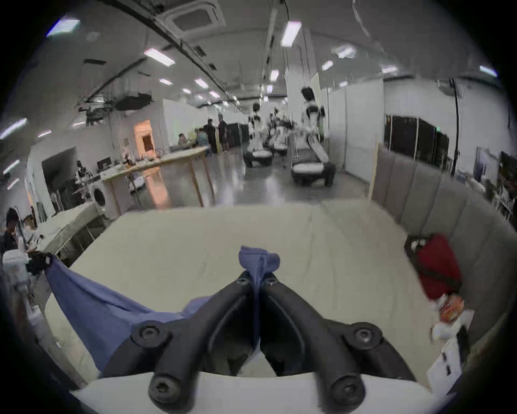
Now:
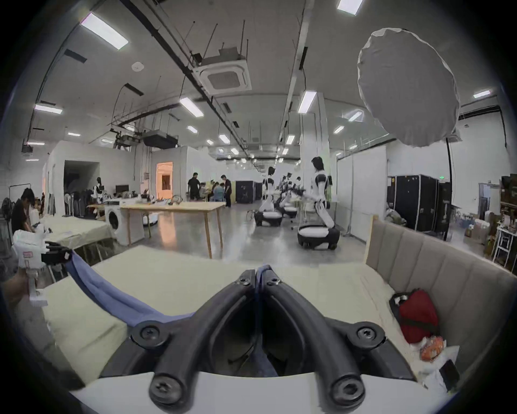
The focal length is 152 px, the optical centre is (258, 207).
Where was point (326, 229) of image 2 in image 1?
[321, 164]
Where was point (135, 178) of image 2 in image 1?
[114, 148]
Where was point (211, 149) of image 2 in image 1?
[189, 97]
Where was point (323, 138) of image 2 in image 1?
[311, 71]
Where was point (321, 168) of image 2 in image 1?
[312, 98]
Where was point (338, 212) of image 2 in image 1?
[331, 149]
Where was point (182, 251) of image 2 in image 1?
[172, 206]
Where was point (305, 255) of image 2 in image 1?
[301, 192]
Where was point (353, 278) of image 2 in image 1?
[361, 215]
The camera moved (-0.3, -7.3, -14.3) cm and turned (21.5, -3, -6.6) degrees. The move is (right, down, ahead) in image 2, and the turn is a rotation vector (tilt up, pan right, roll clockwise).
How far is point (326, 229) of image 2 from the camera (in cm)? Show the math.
In image 1: (321, 164)
Lens distortion: too large to triangulate
Depth by eye: about 227.3 cm
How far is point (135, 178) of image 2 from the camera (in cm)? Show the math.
In image 1: (114, 148)
Lens distortion: too large to triangulate
Depth by eye: about 594.1 cm
